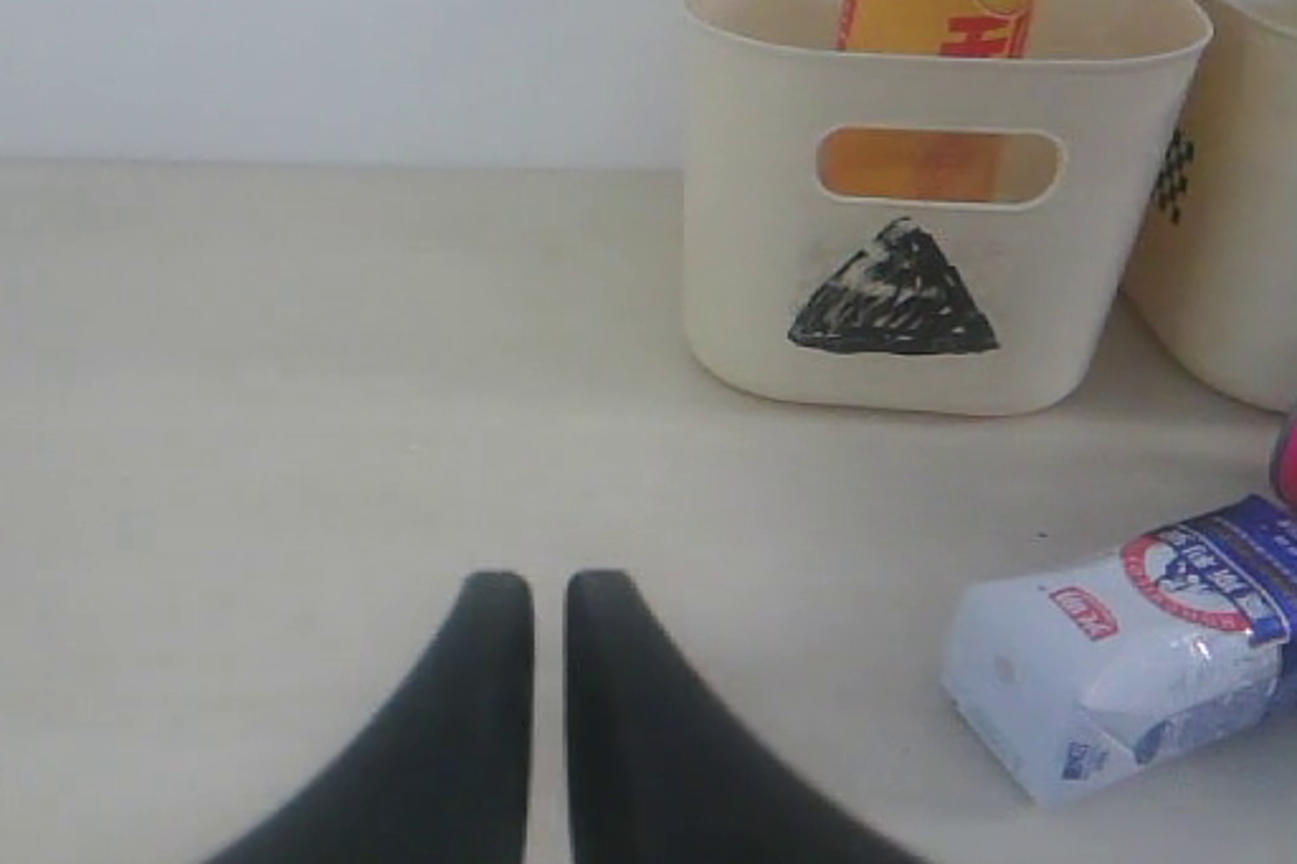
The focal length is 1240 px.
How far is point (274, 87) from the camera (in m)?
0.674
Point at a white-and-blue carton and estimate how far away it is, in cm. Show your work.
Position in the image: (1158, 637)
Opposite edges: (1129, 543), (1196, 747)
Size in pixels = sqrt((1196 - 1129)^2 + (747 - 543)^2) = 215 px
Actual size ≈ 5.6 cm
Distance from the camera = focal length * actual size / size in pixels = 1240 * 5.6 / 215 = 32.3 cm
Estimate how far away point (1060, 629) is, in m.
0.324
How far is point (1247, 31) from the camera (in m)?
0.438
